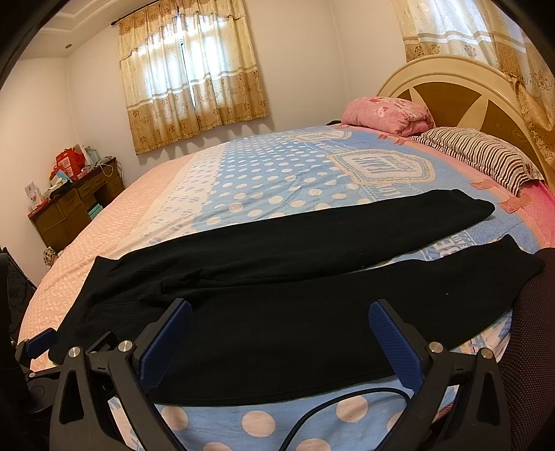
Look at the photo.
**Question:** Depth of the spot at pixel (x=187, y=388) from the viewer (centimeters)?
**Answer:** 16.0 centimeters

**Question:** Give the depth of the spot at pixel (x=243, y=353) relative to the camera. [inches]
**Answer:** 7.5 inches

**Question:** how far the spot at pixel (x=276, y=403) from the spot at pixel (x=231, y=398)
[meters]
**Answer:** 0.042 meters

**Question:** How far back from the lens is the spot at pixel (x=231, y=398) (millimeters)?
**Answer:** 152 millimeters

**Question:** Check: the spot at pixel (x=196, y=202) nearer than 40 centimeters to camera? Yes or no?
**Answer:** no

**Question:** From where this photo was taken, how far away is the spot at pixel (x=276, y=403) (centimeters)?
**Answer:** 14.7 centimeters

